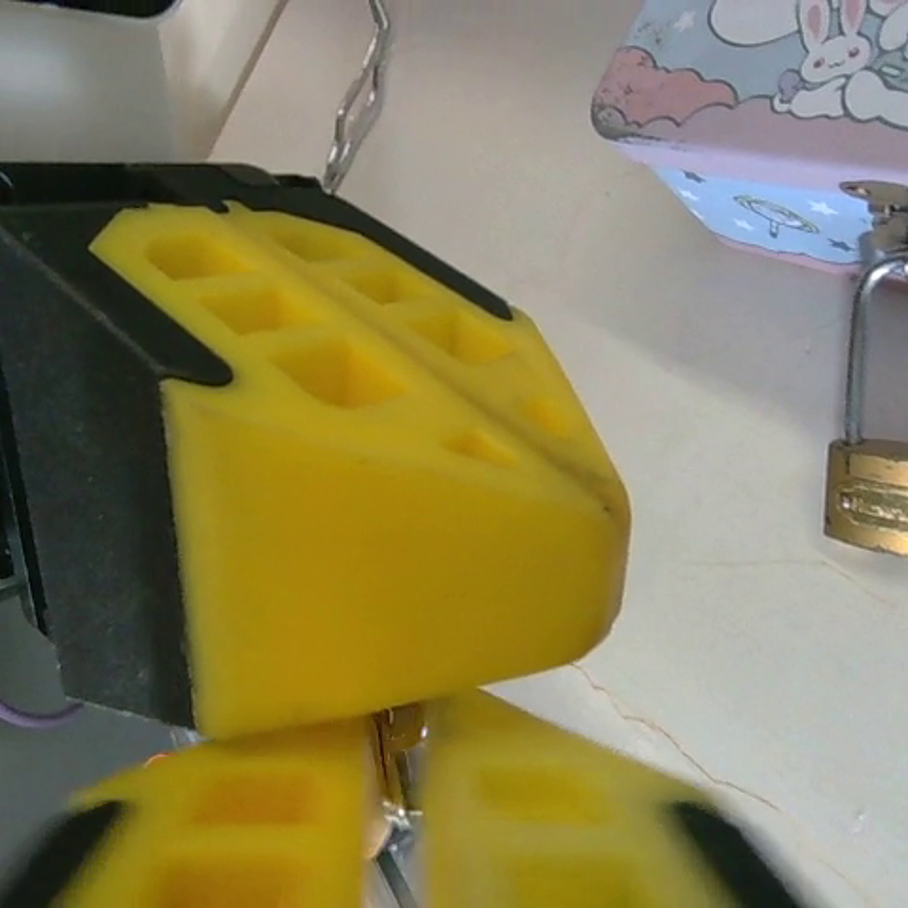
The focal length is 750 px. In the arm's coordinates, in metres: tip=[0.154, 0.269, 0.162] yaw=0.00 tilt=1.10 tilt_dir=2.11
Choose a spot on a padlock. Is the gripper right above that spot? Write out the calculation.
Padlock: pixel (897, 496)
Where the gripper would land: (398, 719)
Error right in the picture ~ 0.037 m
Error up in the picture ~ 0.054 m
Picture right, in the arm's axes = (cos(yaw), sin(yaw)) = (cos(0.00), sin(0.00)) = (1.000, 0.000)
Picture up, in the arm's axes = (-sin(yaw), cos(yaw)) = (0.000, 1.000)
Move = error right * picture right + error up * picture up = 0.037 * (1.000, 0.000) + 0.054 * (0.000, 1.000) = (0.037, 0.054) m
Target = tip + move = (0.154, 0.269) + (0.037, 0.054) = (0.191, 0.323) m
Distance to move = sqrt(0.037**2 + 0.054**2) = 0.065 m
Lined up (within 0.02 m)? 0.065 >= 0.02, so no
